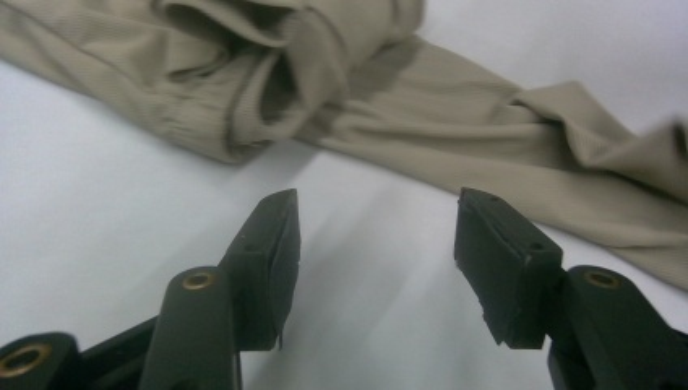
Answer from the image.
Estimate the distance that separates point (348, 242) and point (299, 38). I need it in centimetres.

Straight line: 7.1 cm.

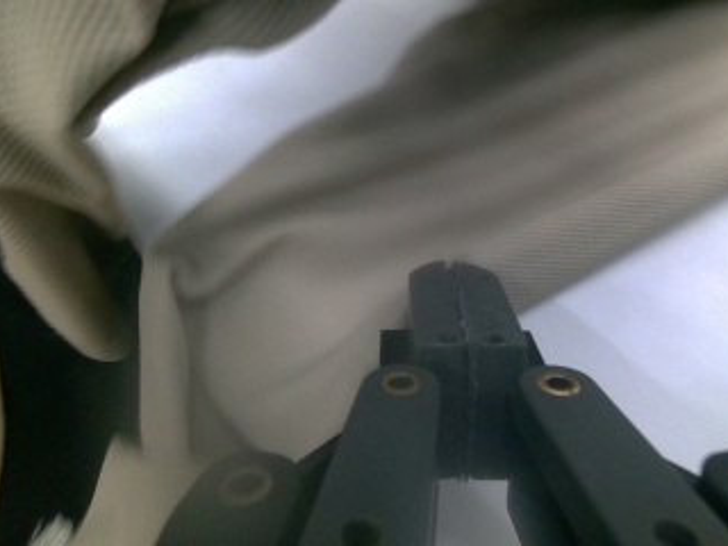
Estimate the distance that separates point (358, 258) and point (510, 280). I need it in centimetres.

Straight line: 4.3 cm.

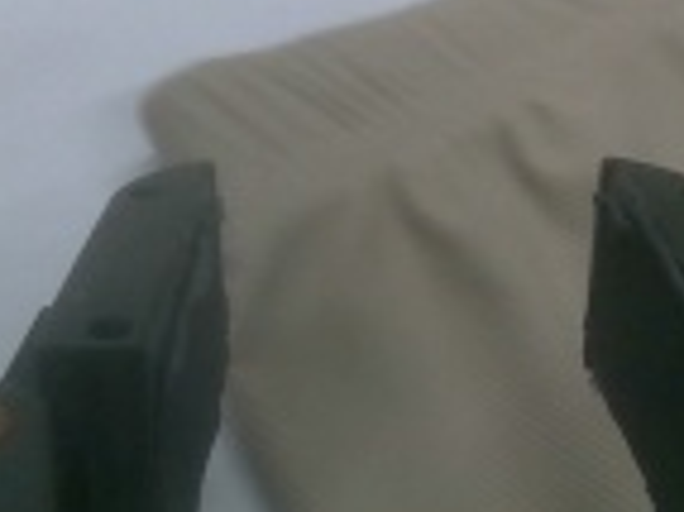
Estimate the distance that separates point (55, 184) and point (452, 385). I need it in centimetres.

Straight line: 6.1 cm.

